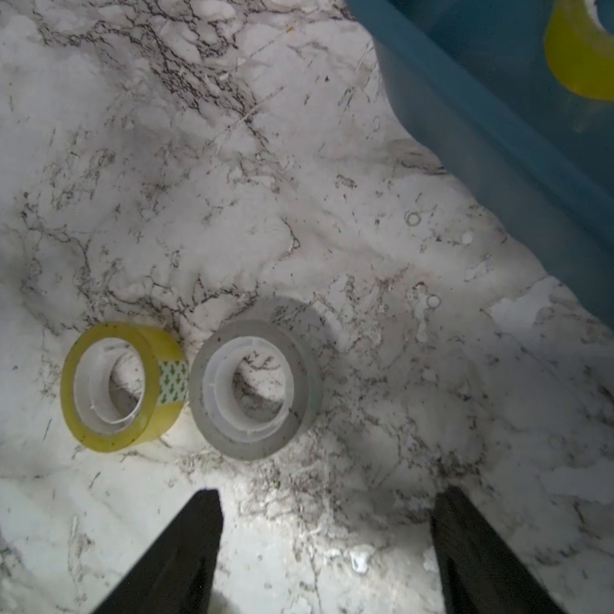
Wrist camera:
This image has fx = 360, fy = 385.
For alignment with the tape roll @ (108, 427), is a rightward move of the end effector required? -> no
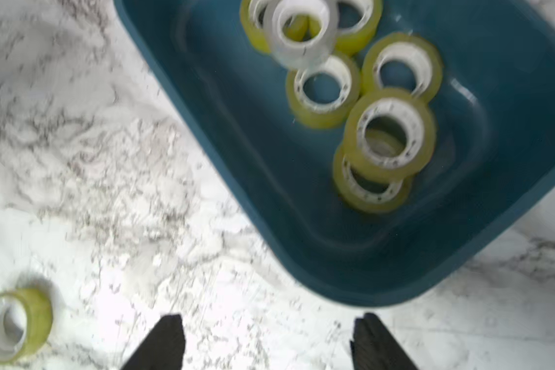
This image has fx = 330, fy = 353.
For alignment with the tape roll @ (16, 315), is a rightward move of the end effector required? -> no
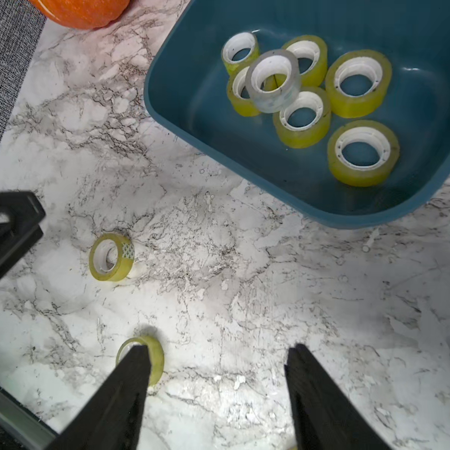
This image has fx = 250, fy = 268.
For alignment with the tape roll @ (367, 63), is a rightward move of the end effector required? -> yes
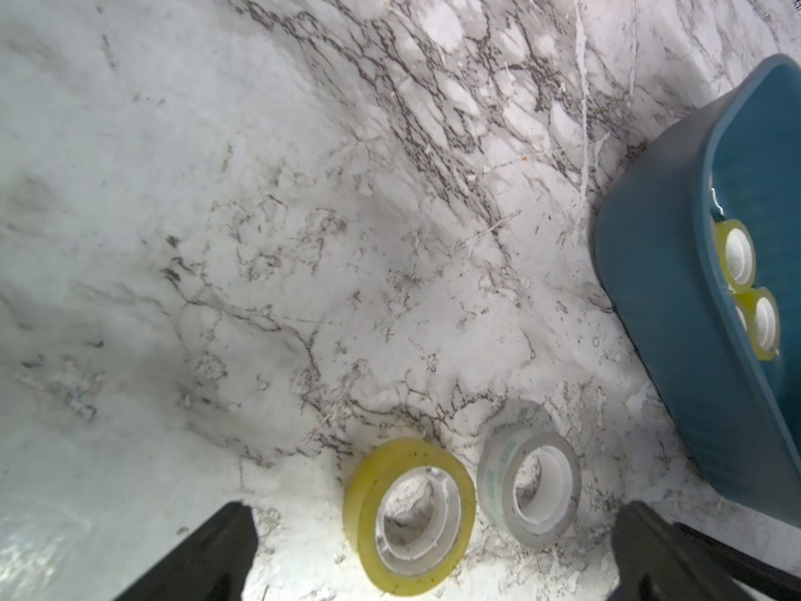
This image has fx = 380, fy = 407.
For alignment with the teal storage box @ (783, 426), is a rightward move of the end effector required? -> yes
